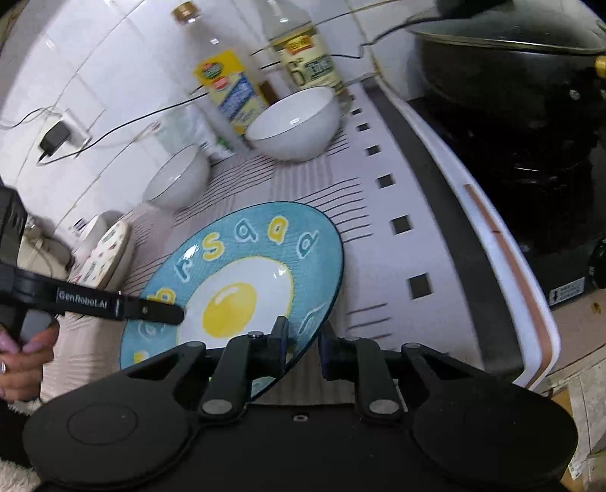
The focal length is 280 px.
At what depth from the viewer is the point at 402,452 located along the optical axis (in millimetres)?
42

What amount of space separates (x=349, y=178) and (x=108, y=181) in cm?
55.4

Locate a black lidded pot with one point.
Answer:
(523, 76)

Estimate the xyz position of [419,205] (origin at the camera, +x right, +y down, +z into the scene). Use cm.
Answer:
(9.4, -4.5, 20.6)

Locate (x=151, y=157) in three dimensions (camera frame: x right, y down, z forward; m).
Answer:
(-0.296, -0.209, 0.476)

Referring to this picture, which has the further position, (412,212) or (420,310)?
(412,212)

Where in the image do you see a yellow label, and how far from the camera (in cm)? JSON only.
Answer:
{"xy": [227, 87], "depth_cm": 30.9}

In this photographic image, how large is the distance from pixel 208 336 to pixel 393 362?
15.9cm

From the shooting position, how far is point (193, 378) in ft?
0.245

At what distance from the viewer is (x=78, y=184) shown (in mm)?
501

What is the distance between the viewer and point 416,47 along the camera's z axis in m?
0.309

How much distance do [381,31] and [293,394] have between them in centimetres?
46.0

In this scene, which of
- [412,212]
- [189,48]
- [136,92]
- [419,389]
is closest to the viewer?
[419,389]

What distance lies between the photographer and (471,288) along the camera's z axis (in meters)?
0.156

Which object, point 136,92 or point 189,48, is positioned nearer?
point 189,48

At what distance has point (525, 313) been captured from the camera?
0.132m

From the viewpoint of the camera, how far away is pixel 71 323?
0.469 metres

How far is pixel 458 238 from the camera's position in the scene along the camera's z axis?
0.574 ft

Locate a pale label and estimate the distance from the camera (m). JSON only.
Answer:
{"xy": [307, 57], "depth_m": 0.270}

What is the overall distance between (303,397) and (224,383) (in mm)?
118
